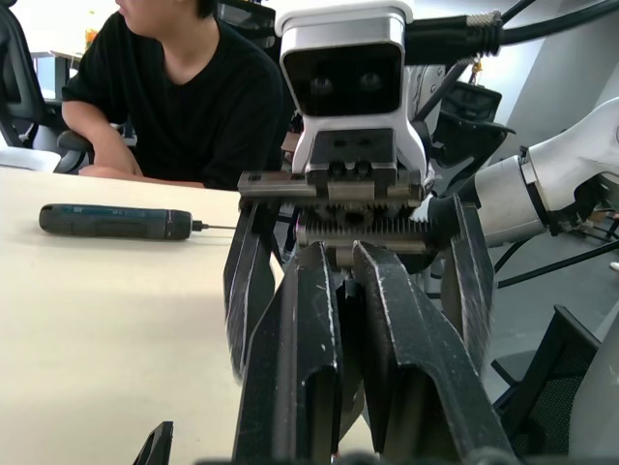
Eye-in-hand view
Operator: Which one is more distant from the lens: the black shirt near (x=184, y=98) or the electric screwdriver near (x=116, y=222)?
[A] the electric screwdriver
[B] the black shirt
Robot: B
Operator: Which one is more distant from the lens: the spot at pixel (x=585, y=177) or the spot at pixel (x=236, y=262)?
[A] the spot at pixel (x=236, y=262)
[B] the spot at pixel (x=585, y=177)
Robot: B
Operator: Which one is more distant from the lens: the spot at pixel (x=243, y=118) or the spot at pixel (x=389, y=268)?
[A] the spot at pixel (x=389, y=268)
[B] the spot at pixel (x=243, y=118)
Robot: B
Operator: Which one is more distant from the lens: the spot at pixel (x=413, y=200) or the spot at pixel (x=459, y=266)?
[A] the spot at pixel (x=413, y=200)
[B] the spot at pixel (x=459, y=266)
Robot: A
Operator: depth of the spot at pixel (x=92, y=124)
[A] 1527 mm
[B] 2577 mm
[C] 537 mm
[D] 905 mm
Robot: D
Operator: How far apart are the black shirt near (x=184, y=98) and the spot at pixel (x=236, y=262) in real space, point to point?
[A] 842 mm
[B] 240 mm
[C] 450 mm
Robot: A
